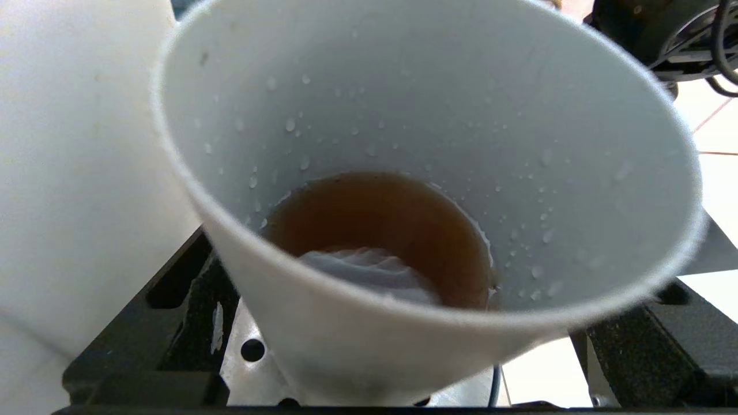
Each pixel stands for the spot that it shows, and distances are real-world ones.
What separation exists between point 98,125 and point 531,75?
0.294ft

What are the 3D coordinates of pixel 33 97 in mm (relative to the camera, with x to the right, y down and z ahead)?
(-51, -17, 57)

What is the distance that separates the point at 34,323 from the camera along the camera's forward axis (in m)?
0.061

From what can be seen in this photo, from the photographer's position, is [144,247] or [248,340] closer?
[144,247]

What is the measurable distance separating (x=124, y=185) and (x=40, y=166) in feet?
0.080

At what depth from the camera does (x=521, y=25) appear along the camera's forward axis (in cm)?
8.0

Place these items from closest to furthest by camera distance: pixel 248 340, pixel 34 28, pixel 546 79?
1. pixel 34 28
2. pixel 546 79
3. pixel 248 340

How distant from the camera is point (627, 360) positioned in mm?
76

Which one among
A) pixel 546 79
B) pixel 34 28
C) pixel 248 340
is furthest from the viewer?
pixel 248 340

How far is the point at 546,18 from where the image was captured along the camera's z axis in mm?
77

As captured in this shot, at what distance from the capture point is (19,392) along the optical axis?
0.064 meters

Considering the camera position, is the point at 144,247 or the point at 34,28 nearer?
the point at 34,28

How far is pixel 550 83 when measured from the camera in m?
0.079

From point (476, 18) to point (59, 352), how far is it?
10.8 cm

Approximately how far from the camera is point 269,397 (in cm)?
12.4

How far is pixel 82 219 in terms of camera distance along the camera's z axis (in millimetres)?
70

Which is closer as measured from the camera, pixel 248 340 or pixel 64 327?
pixel 64 327

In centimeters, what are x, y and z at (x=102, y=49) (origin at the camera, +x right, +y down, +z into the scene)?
(-5.3, -3.2, 7.3)

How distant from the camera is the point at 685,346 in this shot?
6.5 centimetres

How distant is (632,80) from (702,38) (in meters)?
0.278

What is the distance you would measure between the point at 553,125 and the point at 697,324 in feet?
0.152

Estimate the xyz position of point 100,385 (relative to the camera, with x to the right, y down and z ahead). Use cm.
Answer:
(-4.4, 2.8, 6.0)
